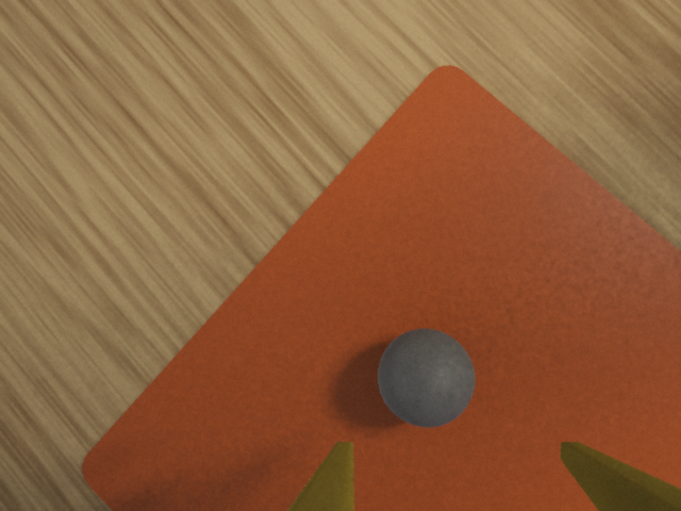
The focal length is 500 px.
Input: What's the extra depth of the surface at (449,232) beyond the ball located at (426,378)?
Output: about 4.4 cm
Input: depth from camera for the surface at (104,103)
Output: about 27.1 cm
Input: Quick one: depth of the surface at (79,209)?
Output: about 27.0 cm
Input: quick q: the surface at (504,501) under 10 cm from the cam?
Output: no
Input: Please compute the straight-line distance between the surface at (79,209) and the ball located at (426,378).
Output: about 20.3 cm
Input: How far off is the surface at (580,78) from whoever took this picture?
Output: about 24.4 cm
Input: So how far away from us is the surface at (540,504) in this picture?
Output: about 23.5 cm
